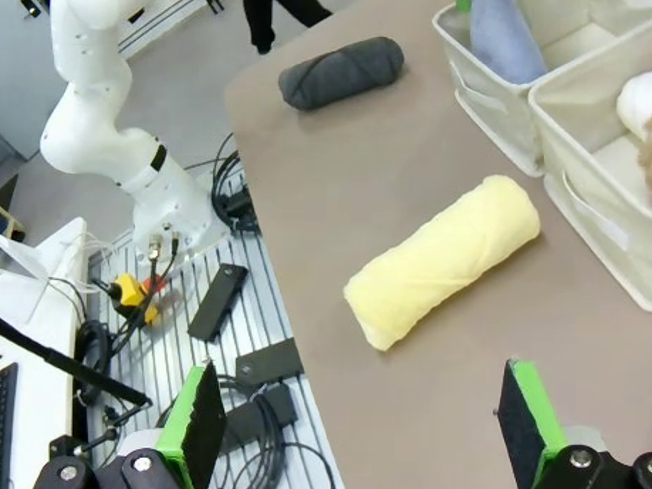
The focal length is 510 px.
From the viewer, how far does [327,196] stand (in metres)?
0.735

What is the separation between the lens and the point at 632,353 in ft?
1.403

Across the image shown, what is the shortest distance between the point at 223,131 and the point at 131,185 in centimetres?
184.4

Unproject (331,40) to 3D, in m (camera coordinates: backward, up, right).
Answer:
(-0.986, 0.411, 0.009)

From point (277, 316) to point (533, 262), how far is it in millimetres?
452

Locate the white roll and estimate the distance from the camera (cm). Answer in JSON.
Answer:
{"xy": [641, 101], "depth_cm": 49.1}

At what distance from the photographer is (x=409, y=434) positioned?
1.614 feet

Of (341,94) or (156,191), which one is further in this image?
(156,191)

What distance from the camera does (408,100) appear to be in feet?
2.544

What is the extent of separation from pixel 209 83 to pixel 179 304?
245.1 cm

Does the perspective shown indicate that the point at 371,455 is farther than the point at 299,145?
No

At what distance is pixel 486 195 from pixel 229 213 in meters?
0.607

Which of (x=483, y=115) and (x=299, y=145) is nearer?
(x=483, y=115)

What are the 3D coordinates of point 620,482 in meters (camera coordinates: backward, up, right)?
(-0.086, -0.049, 0.060)

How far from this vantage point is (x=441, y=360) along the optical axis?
0.522 m

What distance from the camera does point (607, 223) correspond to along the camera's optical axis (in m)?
0.428

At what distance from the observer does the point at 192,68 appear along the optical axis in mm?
3380

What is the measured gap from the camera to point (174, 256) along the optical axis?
0.992m
